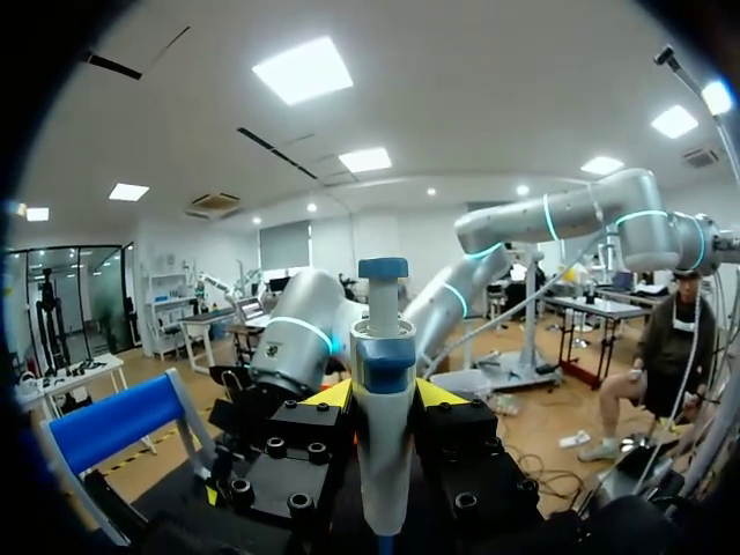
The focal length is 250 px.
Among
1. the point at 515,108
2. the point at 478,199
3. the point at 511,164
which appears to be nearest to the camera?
the point at 515,108

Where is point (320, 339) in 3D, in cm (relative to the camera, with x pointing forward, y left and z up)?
(30.6, 7.9, -6.5)

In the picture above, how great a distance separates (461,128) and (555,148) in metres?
1.42

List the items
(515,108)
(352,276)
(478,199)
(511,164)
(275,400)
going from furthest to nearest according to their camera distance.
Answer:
(352,276)
(478,199)
(511,164)
(515,108)
(275,400)

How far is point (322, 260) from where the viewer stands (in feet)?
18.48

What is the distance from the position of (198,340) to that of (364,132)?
456.7 centimetres

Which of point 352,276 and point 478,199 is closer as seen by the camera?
point 478,199

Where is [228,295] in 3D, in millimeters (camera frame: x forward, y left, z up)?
(2441, 1773, -76)

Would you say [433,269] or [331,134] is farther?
[433,269]

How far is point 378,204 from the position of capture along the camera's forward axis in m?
4.97

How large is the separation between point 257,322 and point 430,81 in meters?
2.57

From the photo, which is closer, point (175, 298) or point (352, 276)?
point (175, 298)

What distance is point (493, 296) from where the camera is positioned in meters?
3.98

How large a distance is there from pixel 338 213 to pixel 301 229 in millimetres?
1040

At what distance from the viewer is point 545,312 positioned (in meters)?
4.35

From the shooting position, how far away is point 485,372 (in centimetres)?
211.2

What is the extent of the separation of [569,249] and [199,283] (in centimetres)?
707.6

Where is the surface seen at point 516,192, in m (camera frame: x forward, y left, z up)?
(4.183, -2.729, 1.960)

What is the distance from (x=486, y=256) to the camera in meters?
0.52

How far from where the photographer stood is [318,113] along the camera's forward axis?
177.3cm

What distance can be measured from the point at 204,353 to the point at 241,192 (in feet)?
8.97

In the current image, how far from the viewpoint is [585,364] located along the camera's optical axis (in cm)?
192.4

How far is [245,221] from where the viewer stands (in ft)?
15.71
